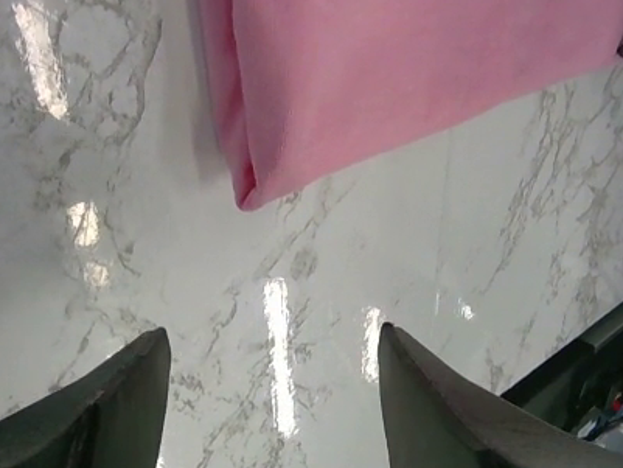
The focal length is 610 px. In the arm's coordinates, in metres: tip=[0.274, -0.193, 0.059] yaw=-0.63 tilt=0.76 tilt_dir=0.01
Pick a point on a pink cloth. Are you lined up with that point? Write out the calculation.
Pink cloth: at (370, 19)
Where the gripper would land if lowered vertically: (168, 268)
Offset right in the image ≈ 0.058 m
Offset up in the image ≈ 0.070 m
Image right, in the arm's axes = (cos(yaw), sin(yaw)) = (cos(-0.63), sin(-0.63)) = (0.808, -0.589)
Image up, in the arm's axes = (-sin(yaw), cos(yaw)) = (0.589, 0.808)
Move = offset right * image right + offset up * image up = 0.058 * (0.808, -0.589) + 0.070 * (0.589, 0.808) = (0.088, 0.022) m
Target = tip + move = (0.274, -0.193) + (0.088, 0.022) = (0.362, -0.171) m
Distance to move = sqrt(0.088^2 + 0.022^2) = 0.091 m
Lined up (within 0.02 m)? 0.091 >= 0.02, so no
